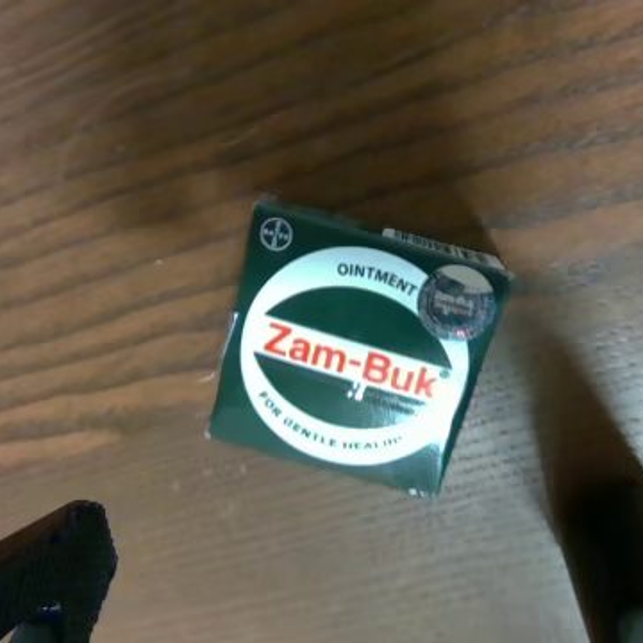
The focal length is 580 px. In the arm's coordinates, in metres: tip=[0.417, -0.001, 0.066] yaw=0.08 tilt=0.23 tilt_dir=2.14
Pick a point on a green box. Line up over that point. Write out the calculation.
Green box: pixel (370, 304)
Where the gripper would land: (390, 410)
Offset right in the picture ≈ -0.006 m
Offset up in the picture ≈ 0.027 m
Picture right, in the arm's axes = (cos(yaw), sin(yaw)) = (cos(0.08), sin(0.08)) = (0.997, 0.080)
Picture up, in the arm's axes = (-sin(yaw), cos(yaw)) = (-0.080, 0.997)
Move = offset right × picture right + offset up × picture up = -0.006 × (0.997, 0.080) + 0.027 × (-0.080, 0.997) = (-0.008, 0.026) m
Target = tip + move = (0.417, -0.001) + (-0.008, 0.026) = (0.409, 0.025) m
Length of the move = √((-0.008)² + 0.026²) = 0.027 m
Lined up already (within 0.02 m)? 0.027 ≥ 0.02, so no
